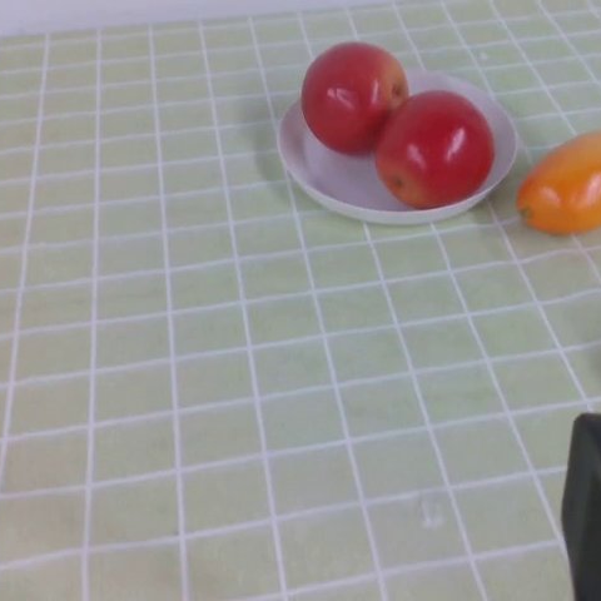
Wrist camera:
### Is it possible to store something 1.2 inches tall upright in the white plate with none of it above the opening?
no

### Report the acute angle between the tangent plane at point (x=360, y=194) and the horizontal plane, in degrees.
1°

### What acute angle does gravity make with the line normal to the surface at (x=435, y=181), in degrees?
80°

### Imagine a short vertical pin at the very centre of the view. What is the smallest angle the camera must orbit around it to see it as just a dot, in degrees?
42°

